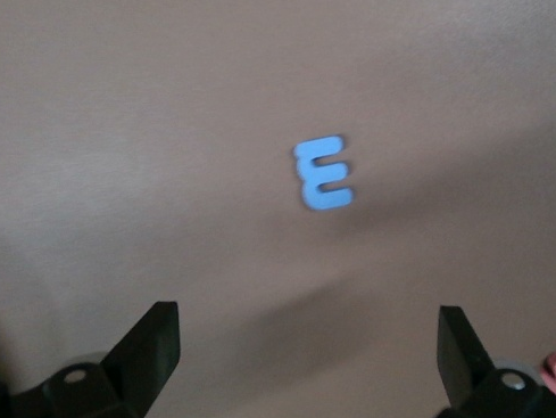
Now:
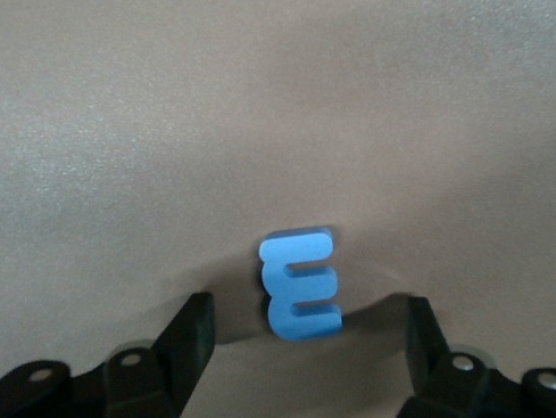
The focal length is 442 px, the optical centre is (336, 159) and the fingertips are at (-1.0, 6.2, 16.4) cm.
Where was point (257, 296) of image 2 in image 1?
[294, 183]
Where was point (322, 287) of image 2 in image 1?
[336, 172]
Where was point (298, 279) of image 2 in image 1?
[320, 168]
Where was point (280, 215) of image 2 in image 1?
[307, 129]
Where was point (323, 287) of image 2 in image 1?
[337, 172]
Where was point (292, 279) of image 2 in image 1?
[317, 168]
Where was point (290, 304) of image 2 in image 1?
[315, 185]
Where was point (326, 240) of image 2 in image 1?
[339, 141]
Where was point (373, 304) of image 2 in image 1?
[372, 185]
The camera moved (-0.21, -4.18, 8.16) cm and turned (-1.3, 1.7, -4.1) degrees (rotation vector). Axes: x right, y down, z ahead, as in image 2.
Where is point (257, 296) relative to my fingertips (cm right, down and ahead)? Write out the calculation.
In image 1: (294, 183)
Lens distortion: small
Without the rotation = (294, 183) rotated by (1.3, -1.7, 4.1) degrees = (280, 169)
Parallax in y = 169 - 296 = -127 px
Pixels from centre = 169 - 159 = 10 px
Depth = (focal length * move down - pixels from centre * move ahead) / parallax = (442 * (-4.18) - 10 * 8.16) / (-127) = (-1847.56 - 81.6) / (-127) = -1929.16 / (-127) = 15.2 cm
Right of the camera = (x - centre x) * depth / focal length = (257 - 336) * 15.2 / 442 = -2.7 cm
Down from the camera = (y - centre y) * depth / focal length = (296 - 159) * 15.2 / 442 = 4.7 cm
From the fingertips = (right, down, depth) - fingertips = (-2.7, 4.7, 15.2) - (-1.0, 6.2, 16.4) = (-1.7, -1.5, -1.2) cm
Would the fingertips close on that exact spot? maybe
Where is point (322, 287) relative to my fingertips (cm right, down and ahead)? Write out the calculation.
In image 1: (336, 172)
Lens distortion: small
Without the rotation = (336, 172) rotated by (1.3, -1.7, 4.1) degrees = (322, 161)
Parallax in y = 161 - 287 = -126 px
Pixels from centre = 161 - 159 = 2 px
Depth = (focal length * move down - pixels from centre * move ahead) / parallax = (442 * (-4.18) - 2 * 8.16) / (-126) = (-1847.56 - 16.32) / (-126) = -1863.88 / (-126) = 14.8 cm
Right of the camera = (x - centre x) * depth / focal length = (322 - 336) * 14.8 / 442 = -0.5 cm
Down from the camera = (y - centre y) * depth / focal length = (287 - 159) * 14.8 / 442 = 4.3 cm
From the fingertips = (right, down, depth) - fingertips = (-0.5, 4.3, 14.8) - (-1.0, 6.2, 16.4) = (0.5, -1.9, -1.6) cm
Would the fingertips close on that exact spot? no
